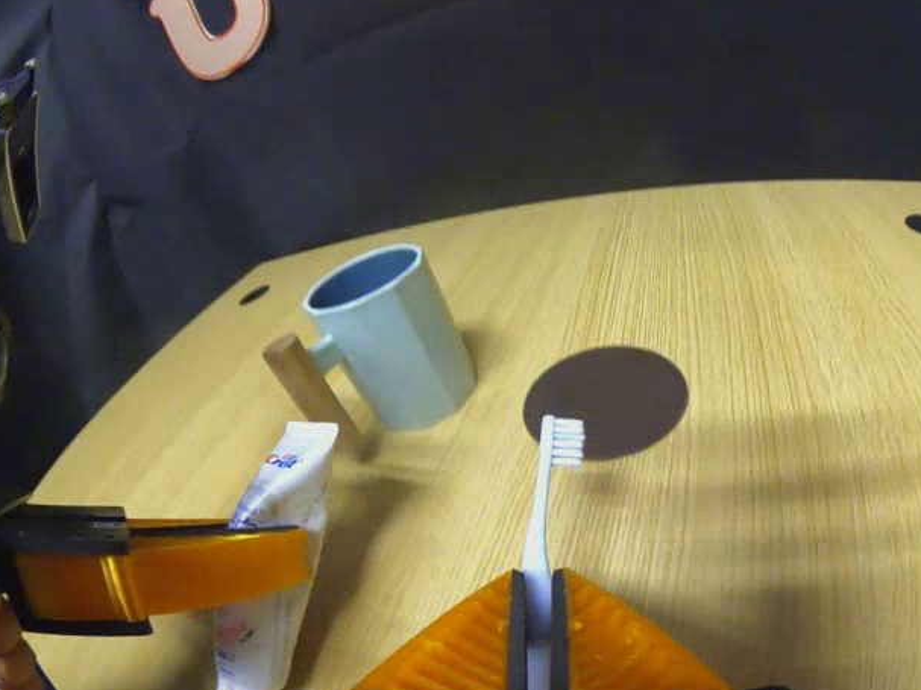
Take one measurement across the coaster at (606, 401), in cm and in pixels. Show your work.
Real size: about 10.2 cm
Opposite edges: (524, 409), (686, 397)
Size in the image = sqrt((686 - 524)^2 + (409 - 397)^2) = 162 px
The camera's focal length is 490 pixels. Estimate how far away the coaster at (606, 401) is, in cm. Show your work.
Depth = focal length * real size / size in the image = 490 * 10.2 / 162 = 30.9 cm
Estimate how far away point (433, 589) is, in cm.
21.8
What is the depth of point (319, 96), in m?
0.514
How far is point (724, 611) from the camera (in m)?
0.174
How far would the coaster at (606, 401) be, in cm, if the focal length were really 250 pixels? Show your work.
Depth = focal length * real size / size in the image = 250 * 10.2 / 162 = 15.7 cm
